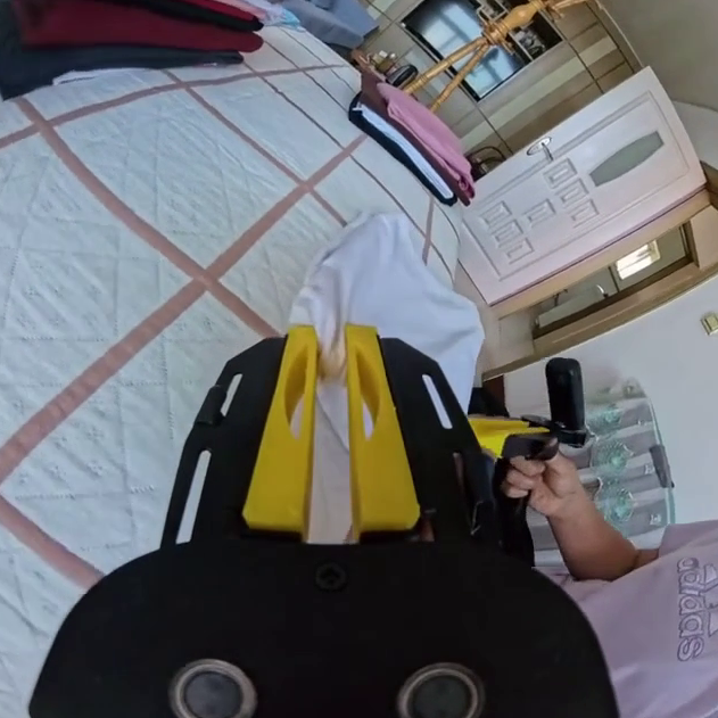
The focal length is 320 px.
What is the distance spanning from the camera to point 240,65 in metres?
0.331

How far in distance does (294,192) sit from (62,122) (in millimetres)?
231

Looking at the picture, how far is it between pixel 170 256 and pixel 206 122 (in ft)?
0.610

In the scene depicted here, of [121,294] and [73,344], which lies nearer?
[73,344]

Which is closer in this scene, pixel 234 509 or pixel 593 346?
pixel 234 509

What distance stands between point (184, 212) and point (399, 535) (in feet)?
0.784

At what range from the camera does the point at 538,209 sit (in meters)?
1.894

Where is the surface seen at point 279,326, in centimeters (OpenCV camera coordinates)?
(-5.7, -2.3, 22.5)

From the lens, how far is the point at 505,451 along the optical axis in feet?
0.890

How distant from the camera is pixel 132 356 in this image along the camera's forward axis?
14.5 cm

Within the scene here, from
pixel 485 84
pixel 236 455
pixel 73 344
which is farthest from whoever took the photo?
pixel 485 84

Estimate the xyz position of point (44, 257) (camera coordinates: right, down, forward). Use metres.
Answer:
(-0.176, -0.054, 0.118)

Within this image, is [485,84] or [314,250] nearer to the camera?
[314,250]

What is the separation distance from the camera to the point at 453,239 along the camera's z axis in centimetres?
62.7

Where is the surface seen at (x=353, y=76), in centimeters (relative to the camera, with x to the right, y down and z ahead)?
(1.0, -76.4, 66.7)

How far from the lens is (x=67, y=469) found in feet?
0.343

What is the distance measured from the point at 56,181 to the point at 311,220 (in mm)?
228

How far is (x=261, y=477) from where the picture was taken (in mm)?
70

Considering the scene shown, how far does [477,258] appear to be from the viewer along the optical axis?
234.4 centimetres

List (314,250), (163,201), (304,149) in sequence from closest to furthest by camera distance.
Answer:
(163,201)
(314,250)
(304,149)

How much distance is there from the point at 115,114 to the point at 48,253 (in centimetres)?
16.2

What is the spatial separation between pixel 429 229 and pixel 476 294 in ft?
6.893

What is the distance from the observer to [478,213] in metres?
2.100
